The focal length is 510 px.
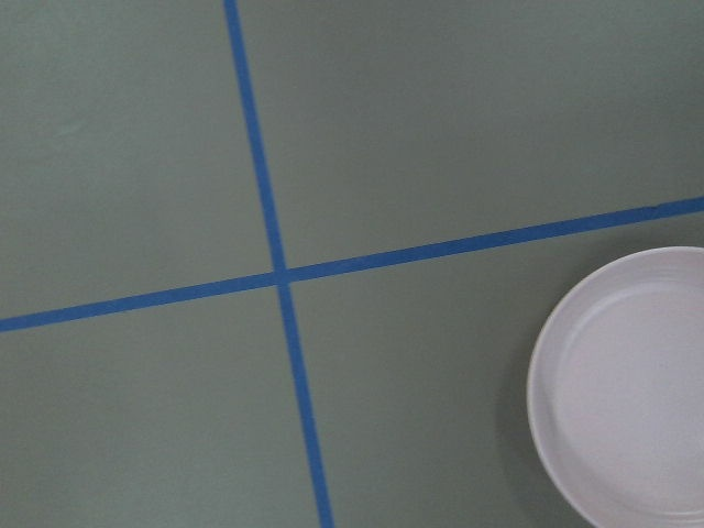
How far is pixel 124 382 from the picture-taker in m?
0.39

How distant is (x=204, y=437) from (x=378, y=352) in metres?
0.14

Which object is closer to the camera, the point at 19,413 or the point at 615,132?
the point at 615,132

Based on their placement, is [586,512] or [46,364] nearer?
[586,512]

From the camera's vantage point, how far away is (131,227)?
38.7 centimetres

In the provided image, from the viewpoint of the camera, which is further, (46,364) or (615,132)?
(46,364)

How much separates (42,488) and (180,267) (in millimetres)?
201

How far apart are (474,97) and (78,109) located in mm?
300

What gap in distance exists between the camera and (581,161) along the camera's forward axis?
0.36m

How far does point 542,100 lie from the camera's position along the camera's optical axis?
36.5cm

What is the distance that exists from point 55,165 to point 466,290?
327 mm

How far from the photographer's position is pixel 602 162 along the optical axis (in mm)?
361

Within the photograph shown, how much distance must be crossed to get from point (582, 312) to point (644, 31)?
205mm

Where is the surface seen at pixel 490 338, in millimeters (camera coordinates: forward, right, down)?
(364, 98, 51)

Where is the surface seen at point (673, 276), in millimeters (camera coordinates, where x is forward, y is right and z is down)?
(341, 216, 7)

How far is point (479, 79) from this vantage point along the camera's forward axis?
0.37 m

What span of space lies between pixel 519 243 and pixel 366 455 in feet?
0.62

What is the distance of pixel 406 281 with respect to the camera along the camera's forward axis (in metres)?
0.37

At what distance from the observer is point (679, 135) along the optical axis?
35.7 centimetres

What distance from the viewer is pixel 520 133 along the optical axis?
0.37 m

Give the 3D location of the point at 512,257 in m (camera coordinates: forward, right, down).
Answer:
(0.364, 0.114, -0.006)
